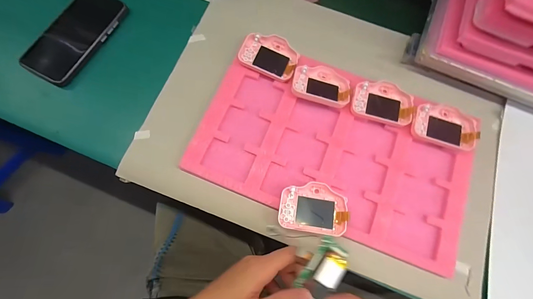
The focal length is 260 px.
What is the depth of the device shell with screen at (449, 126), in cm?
37.1
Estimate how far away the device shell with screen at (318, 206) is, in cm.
33.3
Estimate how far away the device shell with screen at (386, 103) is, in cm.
37.8
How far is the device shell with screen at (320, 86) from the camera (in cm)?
38.3
